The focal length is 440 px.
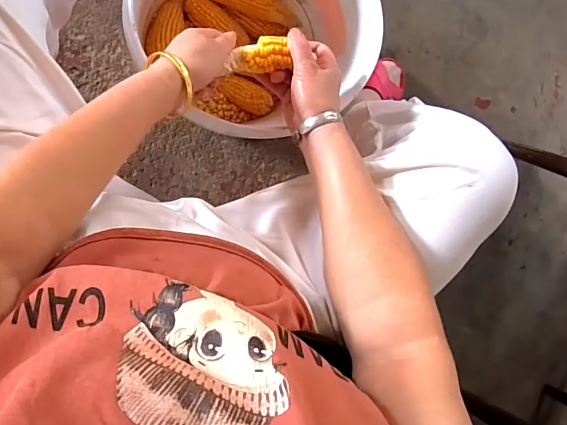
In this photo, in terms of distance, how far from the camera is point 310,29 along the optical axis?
70.0cm

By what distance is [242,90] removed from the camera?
71.4 centimetres

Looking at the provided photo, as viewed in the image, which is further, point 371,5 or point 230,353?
point 371,5

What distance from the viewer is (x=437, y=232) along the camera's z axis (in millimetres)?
427

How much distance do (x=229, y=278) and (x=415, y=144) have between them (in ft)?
0.909

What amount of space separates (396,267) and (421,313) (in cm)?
4.5

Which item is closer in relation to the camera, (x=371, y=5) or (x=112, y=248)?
(x=112, y=248)

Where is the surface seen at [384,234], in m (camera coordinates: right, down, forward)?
(0.092, 0.018, 0.393)

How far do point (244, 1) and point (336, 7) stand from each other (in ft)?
0.515

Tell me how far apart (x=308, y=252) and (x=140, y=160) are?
0.478 meters

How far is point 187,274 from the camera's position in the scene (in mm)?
311

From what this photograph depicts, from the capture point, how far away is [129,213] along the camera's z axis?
0.348m

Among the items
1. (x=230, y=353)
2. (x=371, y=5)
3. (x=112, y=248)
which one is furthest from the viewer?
(x=371, y=5)

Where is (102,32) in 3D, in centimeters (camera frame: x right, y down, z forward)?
(-31.5, -34.8, 72.4)

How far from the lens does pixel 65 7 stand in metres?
0.535

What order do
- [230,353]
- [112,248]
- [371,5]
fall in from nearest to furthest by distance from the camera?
[230,353] < [112,248] < [371,5]

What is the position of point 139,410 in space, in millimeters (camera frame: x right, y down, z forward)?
(-62, 87, 173)

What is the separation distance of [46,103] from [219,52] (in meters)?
0.178

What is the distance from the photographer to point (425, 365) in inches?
12.82

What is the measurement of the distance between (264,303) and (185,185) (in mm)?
541

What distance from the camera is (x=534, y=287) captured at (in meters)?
1.209

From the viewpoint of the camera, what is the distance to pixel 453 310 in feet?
3.727
